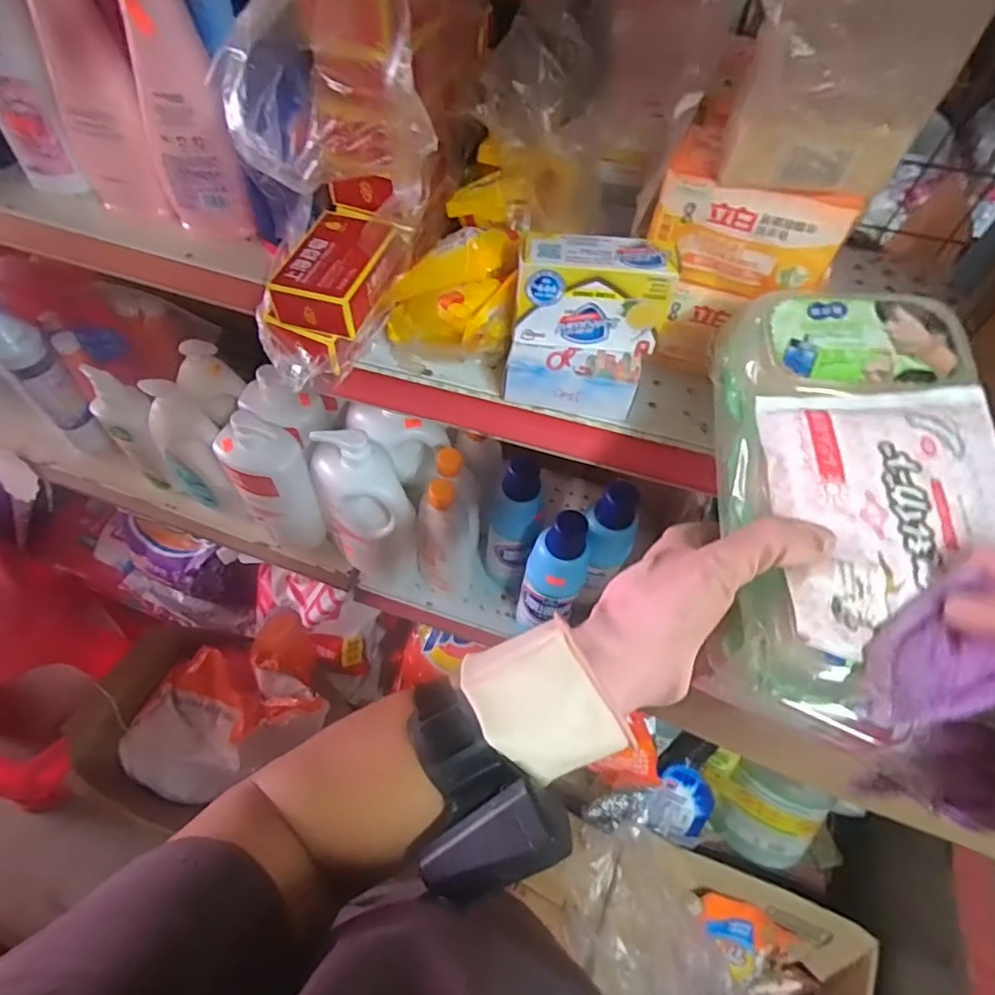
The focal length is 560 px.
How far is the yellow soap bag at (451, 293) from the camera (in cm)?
40.9
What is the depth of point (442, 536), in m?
0.707
